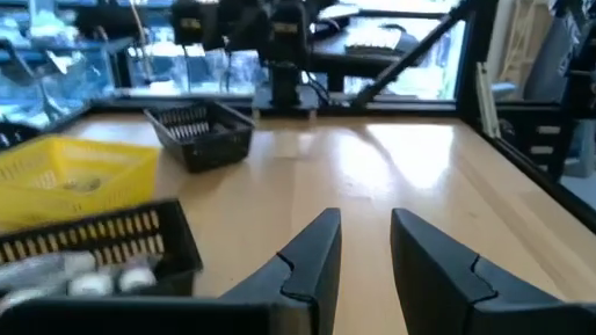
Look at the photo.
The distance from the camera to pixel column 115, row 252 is 34 centimeters.
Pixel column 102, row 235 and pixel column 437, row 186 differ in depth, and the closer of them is pixel column 102, row 235.
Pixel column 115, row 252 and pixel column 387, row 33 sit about 106 centimeters from each other.
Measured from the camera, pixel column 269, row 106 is 72 centimeters away.
